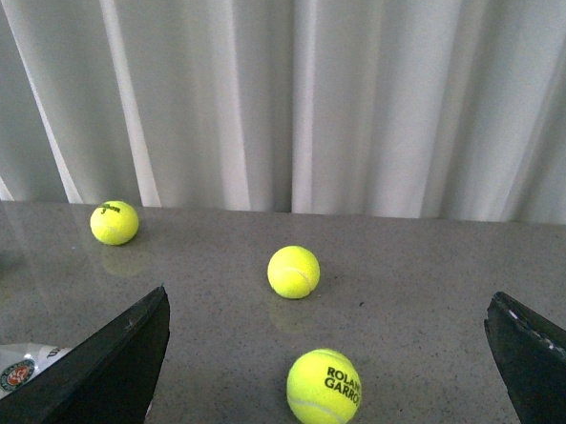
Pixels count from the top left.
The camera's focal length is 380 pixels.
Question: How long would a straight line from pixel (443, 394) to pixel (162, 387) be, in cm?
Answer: 28.5 cm.

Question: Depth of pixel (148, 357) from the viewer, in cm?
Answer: 8.8 cm.

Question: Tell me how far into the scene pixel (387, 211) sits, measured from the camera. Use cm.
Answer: 69.6 cm.

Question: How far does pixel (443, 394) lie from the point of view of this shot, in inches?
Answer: 14.8 in.

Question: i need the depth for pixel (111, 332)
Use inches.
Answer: 3.2 in.

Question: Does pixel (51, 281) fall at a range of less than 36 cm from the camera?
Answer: No.

